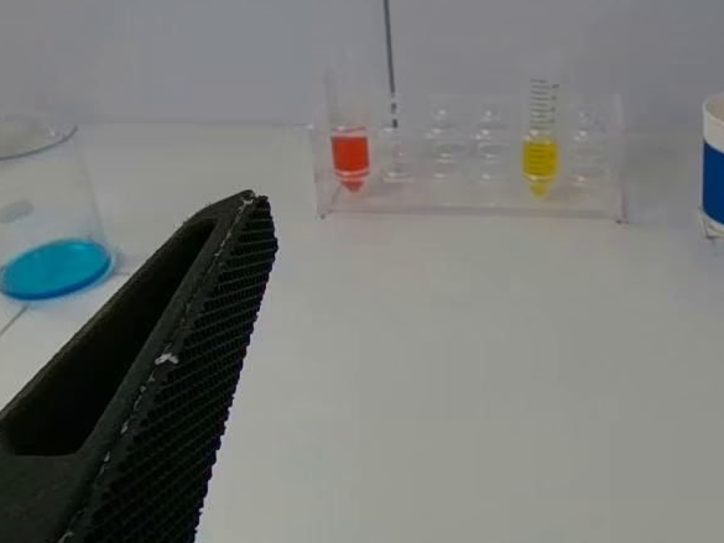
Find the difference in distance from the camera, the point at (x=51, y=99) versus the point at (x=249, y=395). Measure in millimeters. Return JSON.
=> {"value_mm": 370}
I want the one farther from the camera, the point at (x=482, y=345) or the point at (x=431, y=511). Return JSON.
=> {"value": "point at (x=482, y=345)"}
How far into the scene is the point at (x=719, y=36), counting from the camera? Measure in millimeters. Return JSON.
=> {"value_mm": 666}
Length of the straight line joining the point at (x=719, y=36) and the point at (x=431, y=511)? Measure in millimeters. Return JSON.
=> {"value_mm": 512}
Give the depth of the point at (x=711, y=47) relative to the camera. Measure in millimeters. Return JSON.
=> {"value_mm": 673}
